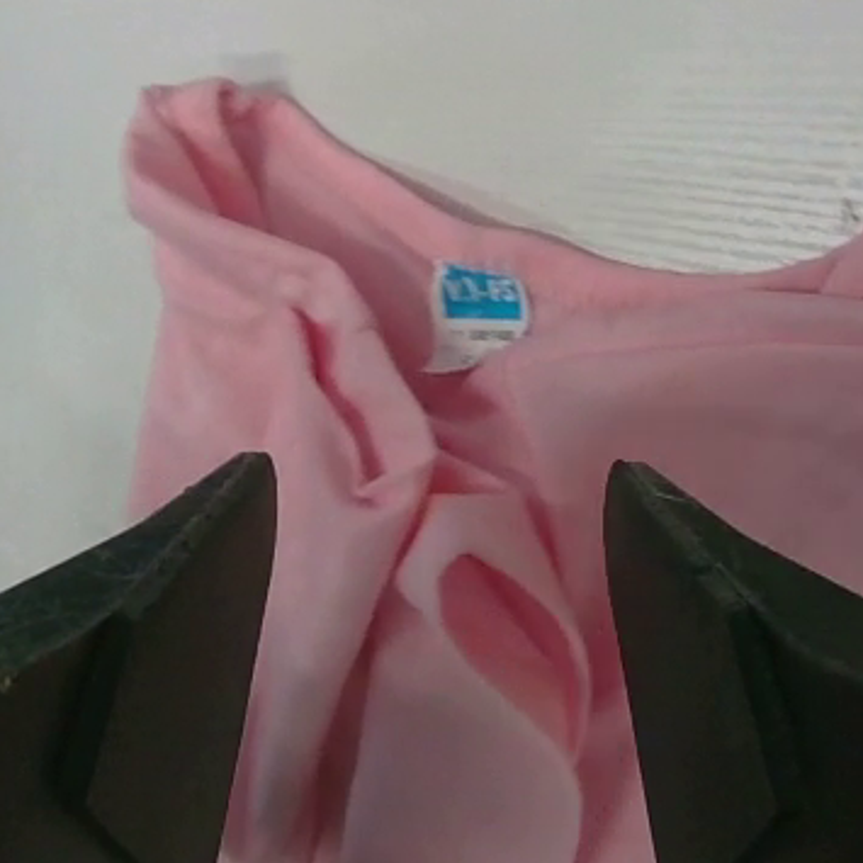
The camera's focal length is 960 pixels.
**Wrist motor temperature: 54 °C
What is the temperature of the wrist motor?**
54 °C

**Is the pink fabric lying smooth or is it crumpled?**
The pink fabric is crumpled, with several folds.

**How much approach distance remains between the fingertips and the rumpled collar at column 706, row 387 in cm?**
I'd say 4 centimetres.

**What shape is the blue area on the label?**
The blue area is roughly rectangular.

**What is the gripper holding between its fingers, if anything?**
nothing clearly gripped

